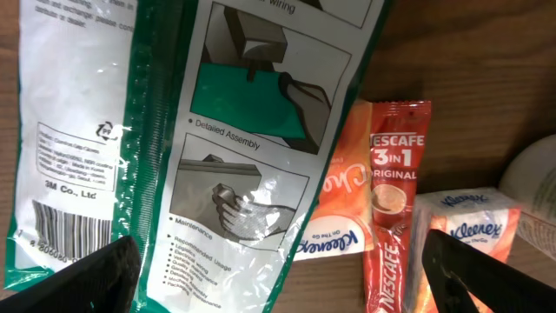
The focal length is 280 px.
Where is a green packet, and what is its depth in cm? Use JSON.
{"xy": [188, 95], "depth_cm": 10.3}
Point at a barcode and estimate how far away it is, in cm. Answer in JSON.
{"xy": [74, 234], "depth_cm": 12.9}
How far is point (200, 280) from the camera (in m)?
0.132
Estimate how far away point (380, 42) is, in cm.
13.3
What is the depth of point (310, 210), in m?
0.114
